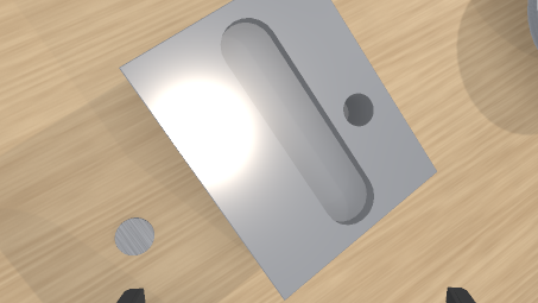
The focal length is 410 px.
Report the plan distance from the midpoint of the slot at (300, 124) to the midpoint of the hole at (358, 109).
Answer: ~35 millimetres
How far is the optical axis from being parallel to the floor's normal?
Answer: ~13 degrees
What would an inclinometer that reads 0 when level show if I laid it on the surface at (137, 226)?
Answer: ~1 degree
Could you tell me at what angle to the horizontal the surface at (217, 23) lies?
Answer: ~0 degrees
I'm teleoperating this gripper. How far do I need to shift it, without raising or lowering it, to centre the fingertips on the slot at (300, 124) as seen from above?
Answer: ~60 millimetres
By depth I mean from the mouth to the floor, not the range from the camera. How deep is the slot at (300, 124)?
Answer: ~9 millimetres
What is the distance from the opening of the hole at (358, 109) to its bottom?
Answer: ~35 millimetres
